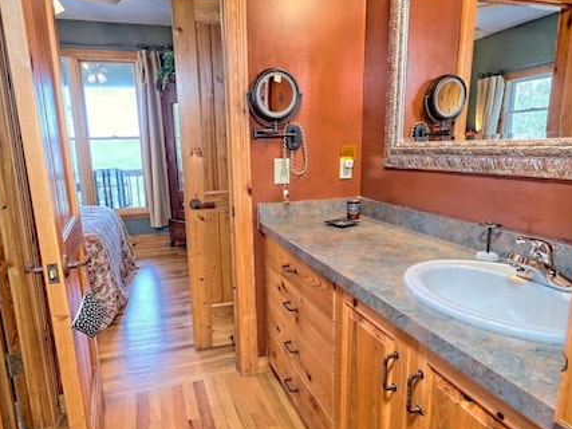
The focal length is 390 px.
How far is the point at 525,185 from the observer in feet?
4.35

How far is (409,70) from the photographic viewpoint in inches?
73.9

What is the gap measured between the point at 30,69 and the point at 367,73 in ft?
5.35

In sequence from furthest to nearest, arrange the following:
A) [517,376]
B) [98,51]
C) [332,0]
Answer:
[98,51]
[332,0]
[517,376]

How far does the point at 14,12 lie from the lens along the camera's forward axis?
1.01 metres

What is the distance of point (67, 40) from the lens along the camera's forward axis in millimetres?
4484

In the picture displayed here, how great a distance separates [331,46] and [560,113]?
4.00 ft

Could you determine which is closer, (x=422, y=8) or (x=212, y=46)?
(x=422, y=8)

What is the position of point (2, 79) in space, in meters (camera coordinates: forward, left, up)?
(1.57, 1.17, 0.55)

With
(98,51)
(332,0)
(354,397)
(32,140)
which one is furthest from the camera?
(98,51)

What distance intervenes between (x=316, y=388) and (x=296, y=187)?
1042 mm

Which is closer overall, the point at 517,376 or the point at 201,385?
the point at 517,376

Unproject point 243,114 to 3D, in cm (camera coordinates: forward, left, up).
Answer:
(199, 22, 50)

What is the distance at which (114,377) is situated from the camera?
2191 mm

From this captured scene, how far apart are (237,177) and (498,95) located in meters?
1.19

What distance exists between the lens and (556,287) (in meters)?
1.11

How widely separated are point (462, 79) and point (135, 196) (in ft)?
15.2

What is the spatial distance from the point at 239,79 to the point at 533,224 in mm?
1404

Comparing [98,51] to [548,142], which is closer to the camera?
[548,142]

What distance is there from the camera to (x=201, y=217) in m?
2.42

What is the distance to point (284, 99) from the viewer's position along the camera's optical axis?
203 cm

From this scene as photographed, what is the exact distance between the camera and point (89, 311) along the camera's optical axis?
4.61 ft

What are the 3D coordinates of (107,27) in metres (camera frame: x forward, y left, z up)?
(4.63, 2.12, 2.20)
